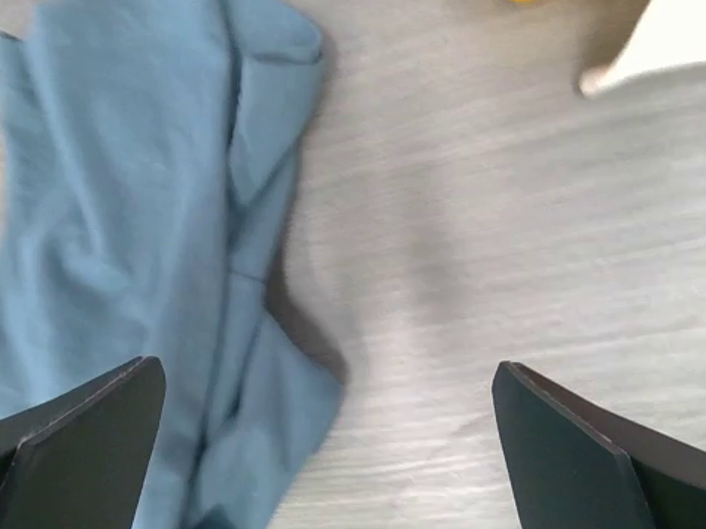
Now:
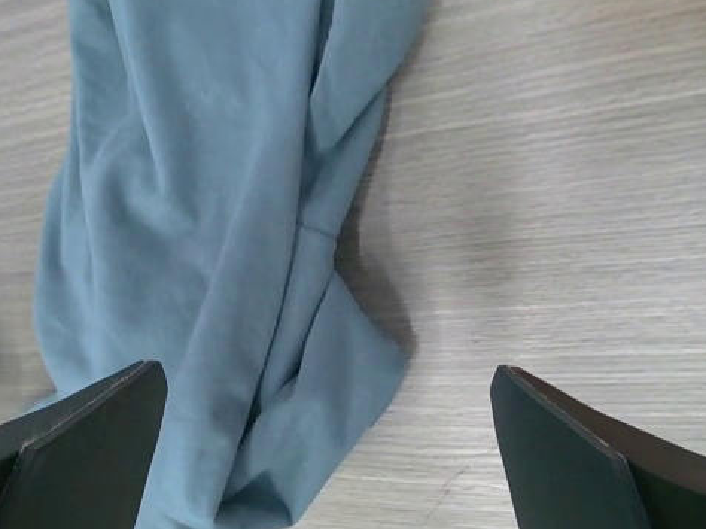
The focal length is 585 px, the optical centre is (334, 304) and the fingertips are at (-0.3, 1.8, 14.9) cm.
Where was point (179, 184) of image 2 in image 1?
[114, 244]
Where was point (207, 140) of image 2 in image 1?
[137, 203]
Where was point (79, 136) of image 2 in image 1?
[15, 209]
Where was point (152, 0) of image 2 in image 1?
[77, 83]
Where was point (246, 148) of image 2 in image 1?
[174, 207]
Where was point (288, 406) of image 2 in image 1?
[233, 439]
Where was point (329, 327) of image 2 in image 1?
[265, 362]
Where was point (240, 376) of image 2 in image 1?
[185, 415]
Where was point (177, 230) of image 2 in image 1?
[116, 286]
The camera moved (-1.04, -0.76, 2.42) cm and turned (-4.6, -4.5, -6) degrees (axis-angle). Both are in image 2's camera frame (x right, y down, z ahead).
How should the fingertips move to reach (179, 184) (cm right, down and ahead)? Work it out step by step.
Same point in image 1: (114, 244)
Lens distortion: small
Corrected for the turn = (114, 244) rotated by (4.6, 4.5, 6) degrees = (172, 178)
Shift in x = 172 − 179 = -7 px, too small to triangulate
Estimated depth ≈ 26.8 cm
Right of the camera = (x − centre x) × depth ÷ focal length = (179 − 334) × 26.8 ÷ 585 = -7.1 cm
Down from the camera = (y − centre y) × depth ÷ focal length = (184 − 304) × 26.8 ÷ 585 = -5.5 cm
From the fingertips = (right, down, depth) − fingertips = (-7.1, -5.5, 26.8) − (-0.3, 1.8, 14.9) = (-6.8, -7.3, 11.9) cm
Between the fingers? no
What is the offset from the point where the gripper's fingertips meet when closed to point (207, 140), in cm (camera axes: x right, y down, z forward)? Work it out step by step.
Same point in image 1: (137, 203)
Lens distortion: small
Corrected for the turn = (137, 203) rotated by (4.6, 4.5, 6) degrees = (198, 139)
Shift in x = 198 − 207 = -9 px, too small to triangulate
Estimated depth ≈ 26.7 cm
Right of the camera = (x − centre x) × depth ÷ focal length = (207 − 334) × 26.7 ÷ 585 = -5.8 cm
Down from the camera = (y − centre y) × depth ÷ focal length = (140 − 304) × 26.7 ÷ 585 = -7.5 cm
From the fingertips = (right, down, depth) − fingertips = (-5.8, -7.5, 26.7) − (-0.3, 1.8, 14.9) = (-5.5, -9.3, 11.8) cm
Between the fingers? no
